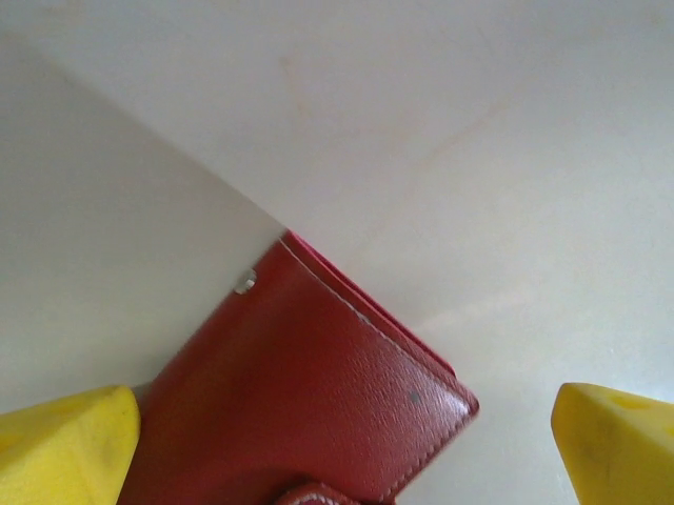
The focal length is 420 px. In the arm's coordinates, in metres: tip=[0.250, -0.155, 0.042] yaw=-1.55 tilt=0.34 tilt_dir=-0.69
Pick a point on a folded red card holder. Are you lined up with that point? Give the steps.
Folded red card holder: pixel (305, 389)
Spot straight below the gripper: (332, 378)
Gap right in the picture ≈ -0.007 m
Gap up in the picture ≈ -0.003 m
Picture right, in the arm's axes = (cos(yaw), sin(yaw)) = (cos(-1.55), sin(-1.55)) = (0.021, -1.000)
Picture up, in the arm's axes = (-sin(yaw), cos(yaw)) = (1.000, 0.021)
Move = gap right × picture right + gap up × picture up = -0.007 × (0.021, -1.000) + (-0.003) × (1.000, 0.021) = (-0.003, 0.007) m
Goal = tip + move = (0.250, -0.155) + (-0.003, 0.007) = (0.247, -0.148) m
Length of the move = √((-0.003)² + 0.007²) = 0.008 m
Lined up (within 0.02 m)? 0.008 < 0.02, so yes
